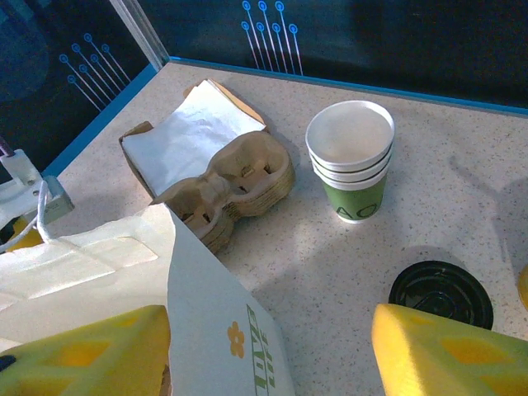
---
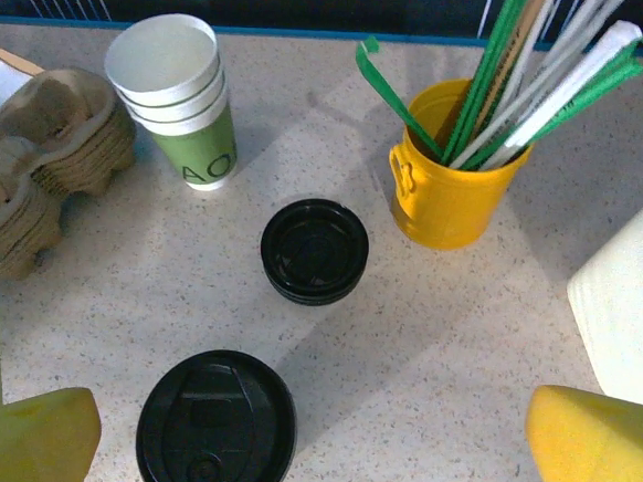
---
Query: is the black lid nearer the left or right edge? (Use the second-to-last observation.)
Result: right
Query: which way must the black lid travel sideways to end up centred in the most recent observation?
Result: right
